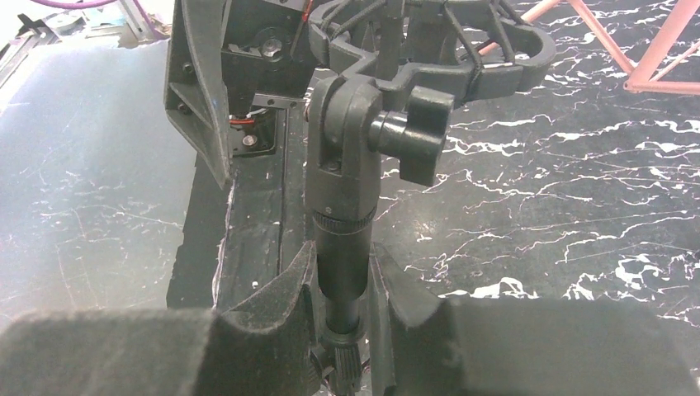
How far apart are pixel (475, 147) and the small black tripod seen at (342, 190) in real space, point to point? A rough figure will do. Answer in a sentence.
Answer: distance from pixel (475, 147) to the small black tripod seen at (342, 190) is roughly 400 millimeters
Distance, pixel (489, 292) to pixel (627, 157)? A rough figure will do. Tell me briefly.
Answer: distance from pixel (489, 292) to pixel (627, 157) is roughly 258 millimeters
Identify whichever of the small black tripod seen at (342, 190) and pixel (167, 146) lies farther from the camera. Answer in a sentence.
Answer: Of the pair the small black tripod seen at (342, 190) and pixel (167, 146), the one farther out is pixel (167, 146).
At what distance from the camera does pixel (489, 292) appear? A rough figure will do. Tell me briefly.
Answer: In camera coordinates, pixel (489, 292) has a depth of 349 millimeters.
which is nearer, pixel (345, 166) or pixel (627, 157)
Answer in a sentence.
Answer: Between pixel (345, 166) and pixel (627, 157), the one that comes first in depth is pixel (345, 166).
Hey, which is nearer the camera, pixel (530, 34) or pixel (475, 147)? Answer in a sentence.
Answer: The nearer to the camera, of pixel (530, 34) and pixel (475, 147), is pixel (530, 34).
